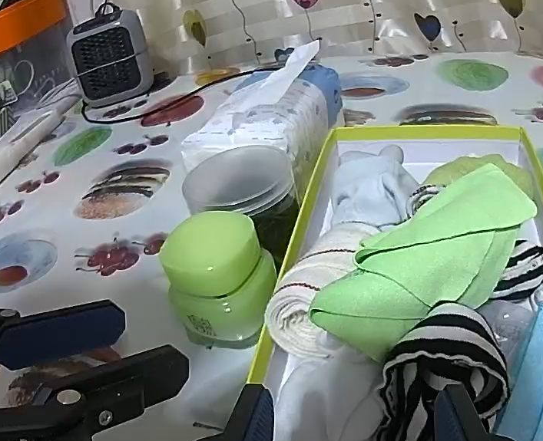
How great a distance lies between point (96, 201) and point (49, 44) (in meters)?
0.620

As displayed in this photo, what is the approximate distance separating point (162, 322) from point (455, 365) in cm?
19.6

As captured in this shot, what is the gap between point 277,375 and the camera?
0.215 m

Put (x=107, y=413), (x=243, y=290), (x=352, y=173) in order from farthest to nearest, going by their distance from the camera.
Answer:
(x=352, y=173)
(x=243, y=290)
(x=107, y=413)

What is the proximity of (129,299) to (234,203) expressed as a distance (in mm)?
110

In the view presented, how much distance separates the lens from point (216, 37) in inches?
29.57

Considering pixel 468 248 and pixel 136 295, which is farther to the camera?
pixel 136 295

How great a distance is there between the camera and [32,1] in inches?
29.47

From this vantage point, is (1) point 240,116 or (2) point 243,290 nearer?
(2) point 243,290

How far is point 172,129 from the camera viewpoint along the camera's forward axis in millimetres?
526

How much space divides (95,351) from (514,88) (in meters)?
0.463

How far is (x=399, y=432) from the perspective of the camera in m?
0.150

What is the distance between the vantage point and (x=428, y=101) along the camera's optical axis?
0.457 m

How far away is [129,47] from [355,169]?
0.480 meters

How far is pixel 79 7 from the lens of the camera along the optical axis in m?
0.847

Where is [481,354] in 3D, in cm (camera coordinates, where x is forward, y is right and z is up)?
(13.7, 6.7, -4.3)

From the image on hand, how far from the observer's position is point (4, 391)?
0.268 metres

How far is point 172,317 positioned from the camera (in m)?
0.287

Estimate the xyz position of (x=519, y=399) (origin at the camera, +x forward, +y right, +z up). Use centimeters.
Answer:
(15.1, 9.2, -6.7)

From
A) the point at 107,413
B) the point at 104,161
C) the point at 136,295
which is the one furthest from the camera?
the point at 104,161

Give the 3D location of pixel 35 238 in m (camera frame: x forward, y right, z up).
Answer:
(0.413, -0.227, -0.010)

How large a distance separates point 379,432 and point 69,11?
0.993m

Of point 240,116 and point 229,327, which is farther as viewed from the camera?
point 240,116
